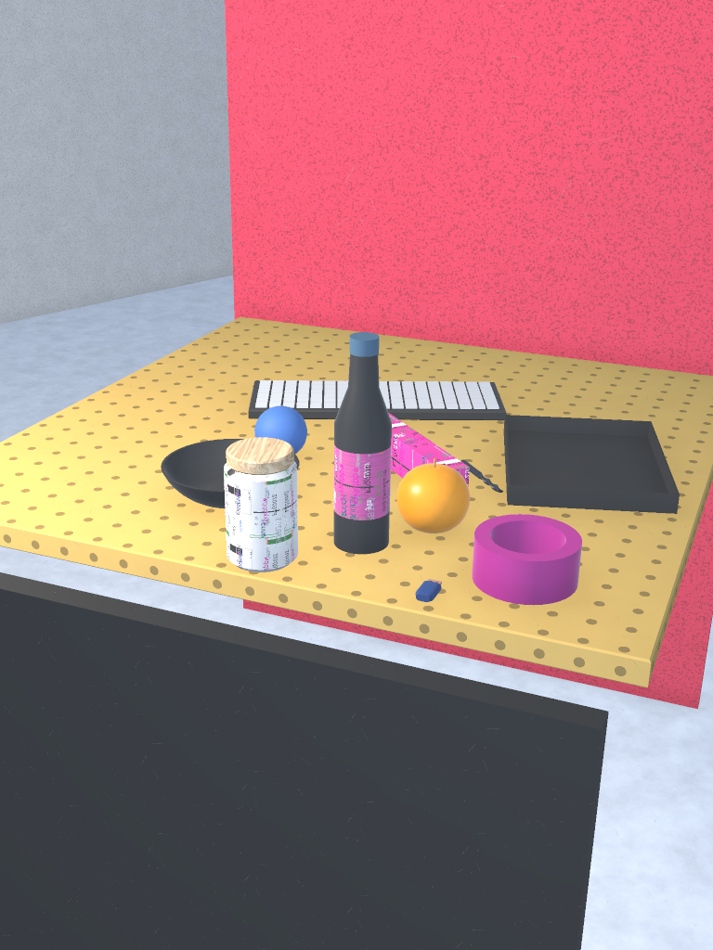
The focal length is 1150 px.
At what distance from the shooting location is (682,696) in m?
2.02

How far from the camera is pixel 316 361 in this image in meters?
1.84

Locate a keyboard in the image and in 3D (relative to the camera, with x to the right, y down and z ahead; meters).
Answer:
(395, 394), at (0.055, -0.115, 1.649)

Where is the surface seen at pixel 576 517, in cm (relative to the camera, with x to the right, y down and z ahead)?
(25.1, 4.8, 131.6)

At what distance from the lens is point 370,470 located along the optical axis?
1188 mm

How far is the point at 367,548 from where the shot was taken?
1222mm

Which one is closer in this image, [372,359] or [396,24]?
[372,359]

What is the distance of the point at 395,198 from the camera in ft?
6.21

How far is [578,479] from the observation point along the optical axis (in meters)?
1.41

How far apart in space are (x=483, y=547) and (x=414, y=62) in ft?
3.21

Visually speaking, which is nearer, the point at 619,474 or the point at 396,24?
the point at 619,474

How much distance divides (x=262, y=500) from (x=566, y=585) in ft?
1.02

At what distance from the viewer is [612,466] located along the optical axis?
1.45m

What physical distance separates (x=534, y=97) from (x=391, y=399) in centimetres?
53.0

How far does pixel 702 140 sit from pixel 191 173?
327.3 centimetres

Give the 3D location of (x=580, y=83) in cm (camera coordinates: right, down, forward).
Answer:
(33.4, -58.5, 171.8)

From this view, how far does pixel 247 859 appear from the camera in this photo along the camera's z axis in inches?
31.98
